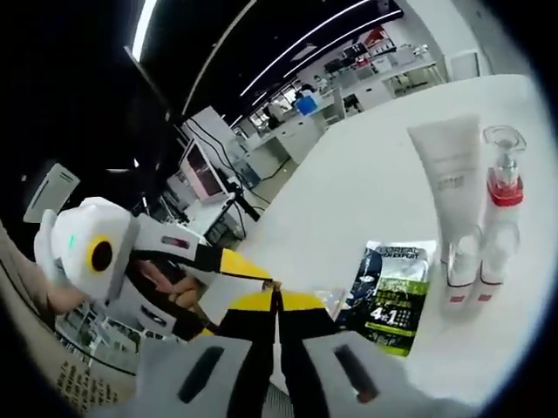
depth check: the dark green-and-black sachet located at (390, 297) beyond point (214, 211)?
Nope
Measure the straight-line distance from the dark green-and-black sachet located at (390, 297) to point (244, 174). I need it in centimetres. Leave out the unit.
381.0
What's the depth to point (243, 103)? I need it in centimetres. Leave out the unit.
464.2
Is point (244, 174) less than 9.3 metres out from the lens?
Yep
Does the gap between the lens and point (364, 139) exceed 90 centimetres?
Nope
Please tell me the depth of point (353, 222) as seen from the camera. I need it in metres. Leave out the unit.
0.344
